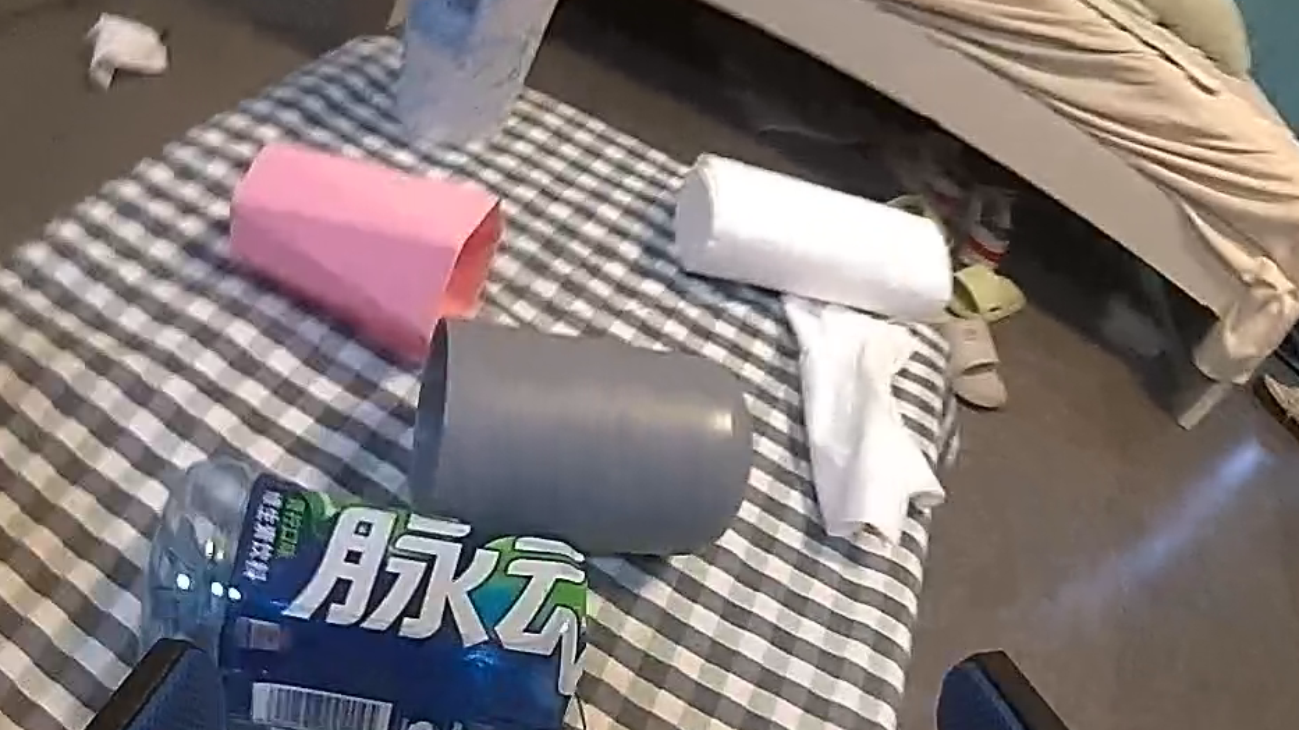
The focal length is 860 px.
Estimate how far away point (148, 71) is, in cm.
72.1
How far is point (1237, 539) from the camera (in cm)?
132.0
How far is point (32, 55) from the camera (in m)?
0.691
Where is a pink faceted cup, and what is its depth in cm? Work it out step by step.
Location: (365, 248)
Opposite edges: (340, 323), (379, 165)
Size in the image = sqrt((379 - 340)**2 + (323 - 165)**2) = 163 px
Physical size ~ 6.1 cm
Depth = focal length * physical size / size in the image = 860 * 6.1 / 163 = 32.2 cm
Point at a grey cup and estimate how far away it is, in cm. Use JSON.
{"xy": [588, 443], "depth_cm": 25.4}
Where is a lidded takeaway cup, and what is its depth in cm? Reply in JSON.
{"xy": [483, 4], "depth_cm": 36.2}
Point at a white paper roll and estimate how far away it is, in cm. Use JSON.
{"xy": [811, 241], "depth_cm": 40.5}
